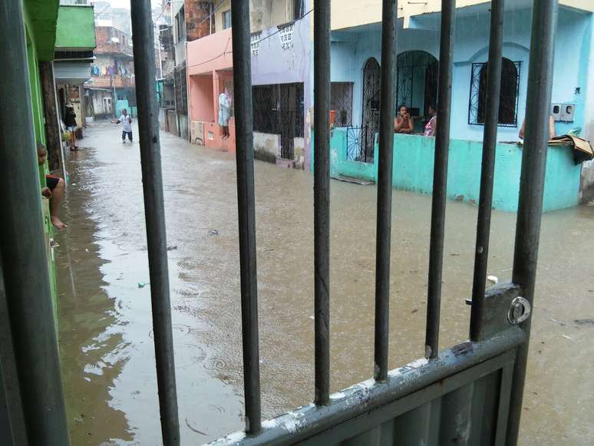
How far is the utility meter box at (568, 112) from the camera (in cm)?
760.4
